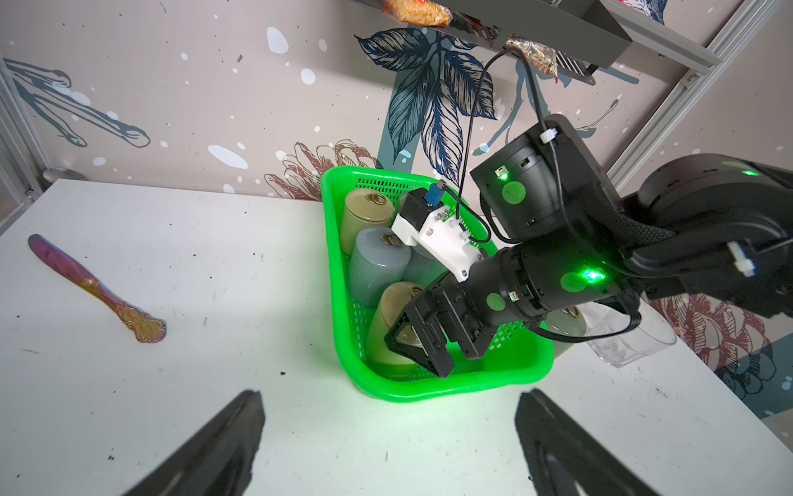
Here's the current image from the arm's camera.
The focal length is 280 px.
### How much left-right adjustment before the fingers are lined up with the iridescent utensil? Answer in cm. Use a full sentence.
To line the gripper up with the iridescent utensil, it needs to move 27.5 centimeters left.

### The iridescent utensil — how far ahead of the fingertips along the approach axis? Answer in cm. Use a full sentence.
The fingertips would draw even with the iridescent utensil after a forward move of 17.7 centimeters.

